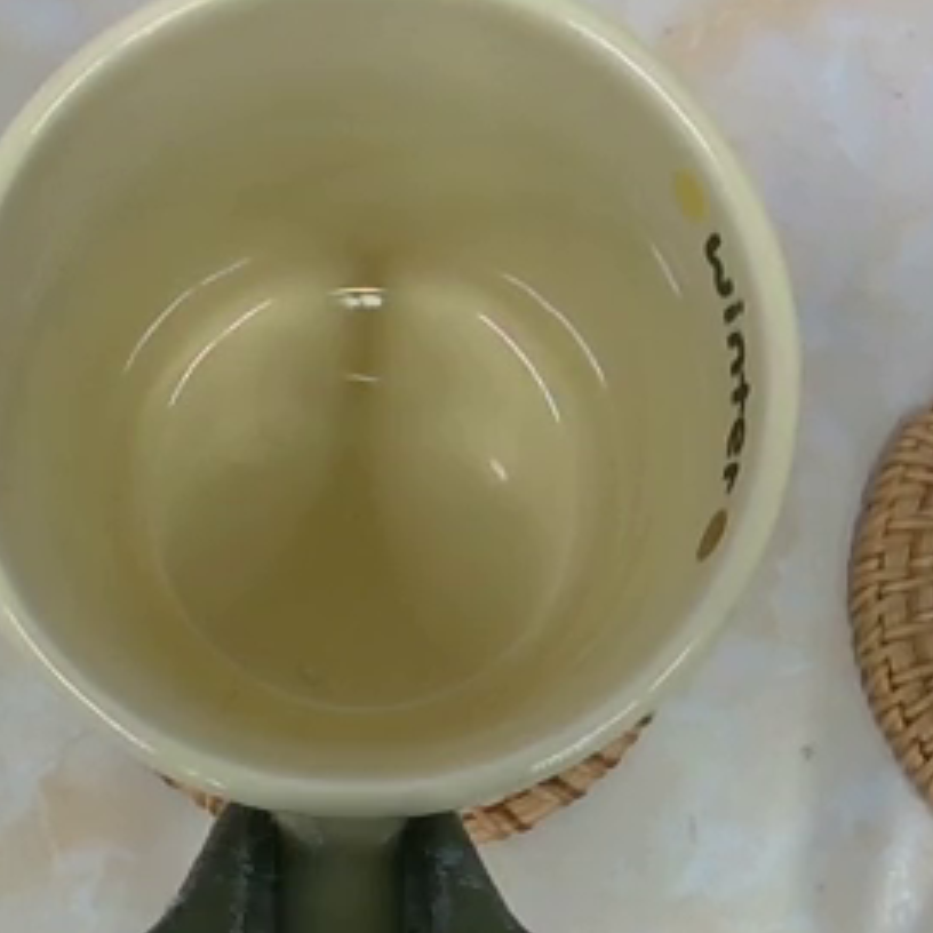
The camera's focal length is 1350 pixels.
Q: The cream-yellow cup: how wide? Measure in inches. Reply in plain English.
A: About 3.0 inches, judging by the image.
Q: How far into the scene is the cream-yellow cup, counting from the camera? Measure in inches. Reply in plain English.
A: Estimated at 6.5 inches.
